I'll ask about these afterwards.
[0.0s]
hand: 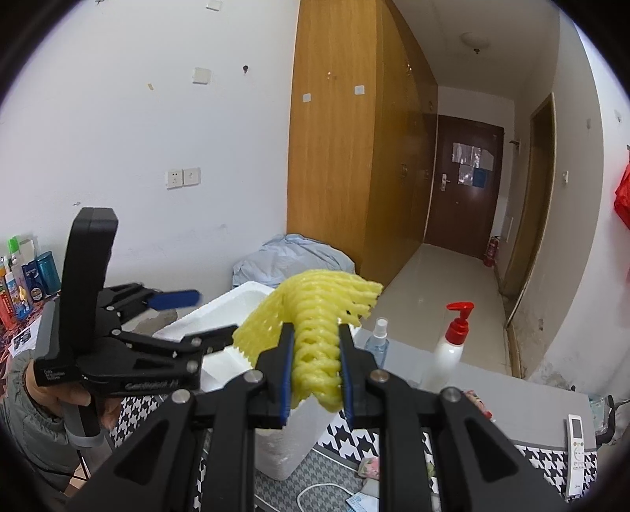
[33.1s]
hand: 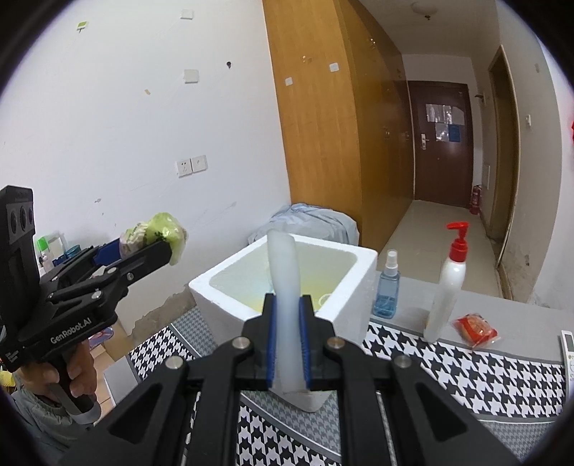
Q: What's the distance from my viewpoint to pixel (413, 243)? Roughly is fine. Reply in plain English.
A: About 2.0 m.
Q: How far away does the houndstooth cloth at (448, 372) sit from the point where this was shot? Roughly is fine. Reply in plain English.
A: The houndstooth cloth at (448, 372) sits about 0.2 m away.
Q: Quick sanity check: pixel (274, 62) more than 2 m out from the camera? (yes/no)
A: no
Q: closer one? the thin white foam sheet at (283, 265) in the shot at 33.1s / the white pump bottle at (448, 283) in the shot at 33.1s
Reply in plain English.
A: Pretty sure it's the thin white foam sheet.
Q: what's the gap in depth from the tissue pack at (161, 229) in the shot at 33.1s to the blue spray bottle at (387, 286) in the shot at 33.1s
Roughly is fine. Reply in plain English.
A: About 0.2 m further away.
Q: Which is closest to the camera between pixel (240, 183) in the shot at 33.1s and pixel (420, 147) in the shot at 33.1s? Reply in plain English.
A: It looks like pixel (240, 183) in the shot at 33.1s is nearer.
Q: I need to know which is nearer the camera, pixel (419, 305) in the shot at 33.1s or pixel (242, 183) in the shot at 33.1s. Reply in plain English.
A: The closer one is pixel (419, 305) in the shot at 33.1s.
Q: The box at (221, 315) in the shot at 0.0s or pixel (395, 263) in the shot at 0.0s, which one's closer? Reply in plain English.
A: I'd say the box at (221, 315) in the shot at 0.0s.
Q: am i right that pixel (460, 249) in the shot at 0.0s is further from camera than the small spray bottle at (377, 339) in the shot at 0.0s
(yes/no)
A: yes
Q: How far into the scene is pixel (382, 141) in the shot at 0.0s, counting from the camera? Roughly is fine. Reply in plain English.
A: Estimated at 1.2 m.
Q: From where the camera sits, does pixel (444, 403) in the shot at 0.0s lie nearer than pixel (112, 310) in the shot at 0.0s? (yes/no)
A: yes
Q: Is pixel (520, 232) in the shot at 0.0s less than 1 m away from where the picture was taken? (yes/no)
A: no
